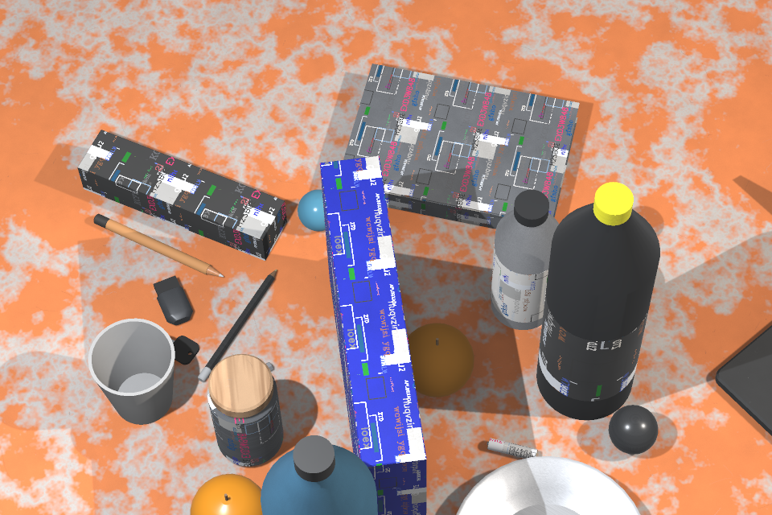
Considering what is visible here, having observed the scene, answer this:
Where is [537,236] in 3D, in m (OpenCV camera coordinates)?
(0.131, -0.018, 1.667)

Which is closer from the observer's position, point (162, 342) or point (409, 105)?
point (162, 342)

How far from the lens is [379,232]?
160.9 cm

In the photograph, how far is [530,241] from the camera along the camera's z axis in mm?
1668

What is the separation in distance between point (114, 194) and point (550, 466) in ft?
1.630

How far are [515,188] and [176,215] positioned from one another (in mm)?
322

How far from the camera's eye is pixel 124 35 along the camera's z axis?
6.440 feet

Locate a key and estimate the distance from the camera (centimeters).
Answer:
[184,349], 178.0 centimeters

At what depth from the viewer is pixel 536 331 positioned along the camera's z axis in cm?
178.7

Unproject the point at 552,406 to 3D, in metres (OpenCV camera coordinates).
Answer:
(0.151, 0.135, 1.746)

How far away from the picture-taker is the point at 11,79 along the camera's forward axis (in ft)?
6.358

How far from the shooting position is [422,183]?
1.838m

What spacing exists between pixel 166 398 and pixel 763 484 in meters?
0.535

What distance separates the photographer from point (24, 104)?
1923mm

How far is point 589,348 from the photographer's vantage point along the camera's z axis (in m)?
1.619

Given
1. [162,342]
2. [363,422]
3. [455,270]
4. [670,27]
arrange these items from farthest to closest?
[670,27] > [455,270] > [162,342] > [363,422]

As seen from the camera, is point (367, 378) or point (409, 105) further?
point (409, 105)

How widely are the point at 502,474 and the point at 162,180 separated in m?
0.430
